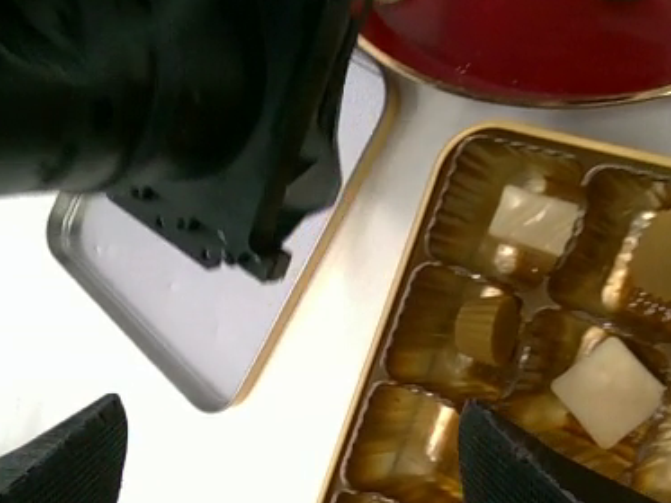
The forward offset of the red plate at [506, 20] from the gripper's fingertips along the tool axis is 18.2 cm.
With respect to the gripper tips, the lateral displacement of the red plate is 8.0 cm right.
